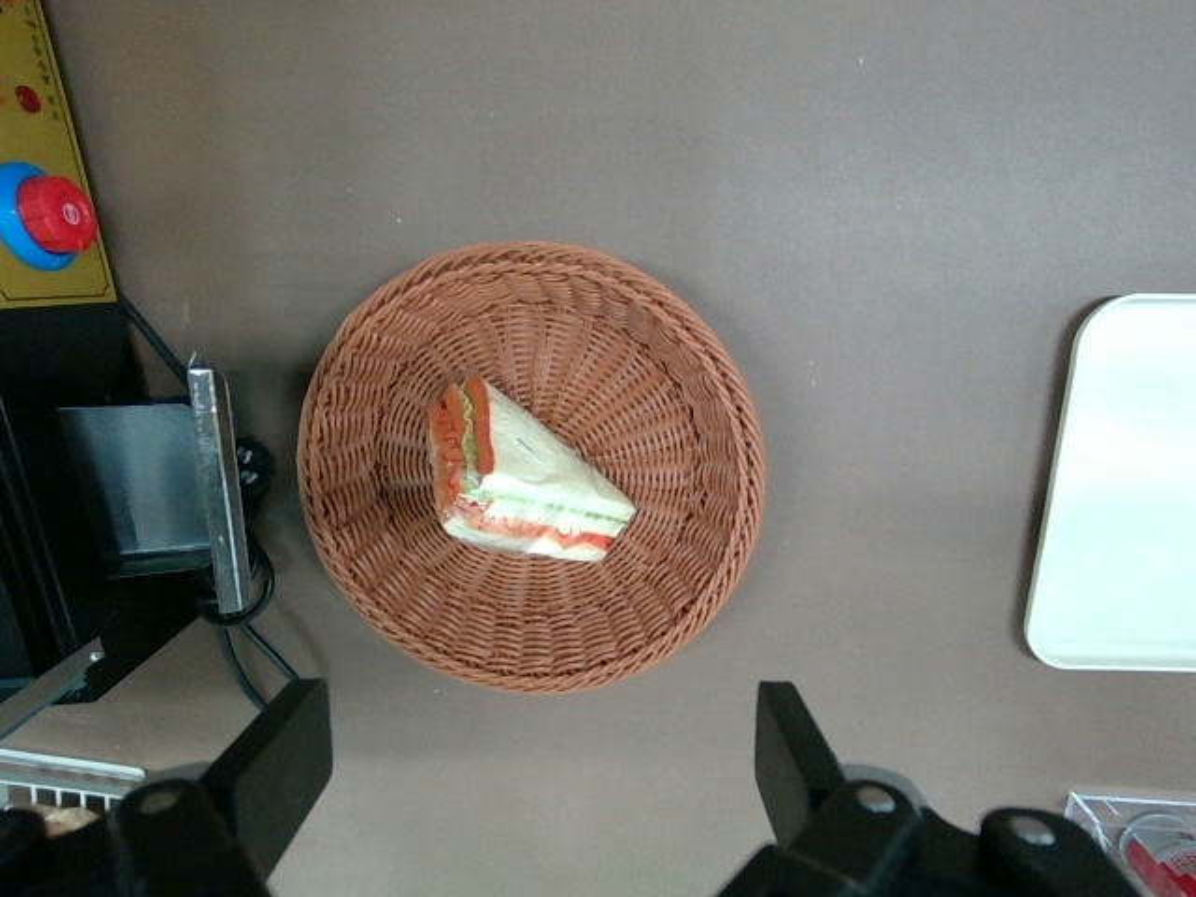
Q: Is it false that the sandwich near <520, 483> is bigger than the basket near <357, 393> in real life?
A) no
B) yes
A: B
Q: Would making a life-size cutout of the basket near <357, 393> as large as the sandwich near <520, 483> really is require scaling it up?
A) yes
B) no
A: B
